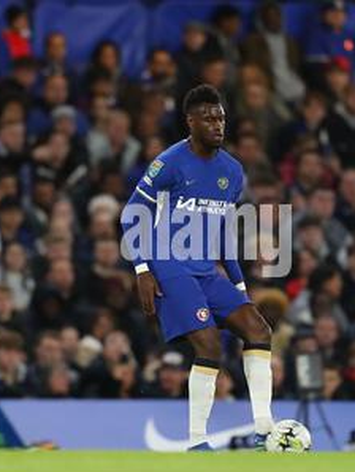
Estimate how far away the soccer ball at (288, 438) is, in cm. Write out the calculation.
Endpoints: (265, 440), (311, 440)
Real size ≈ 29.6 cm
Size in the image = 311 - 265 = 46 px
Focal length ≈ 2270 px
Depth = focal length * real size / size in the image = 2270 * 29.6 / 46 = 1460.7 cm
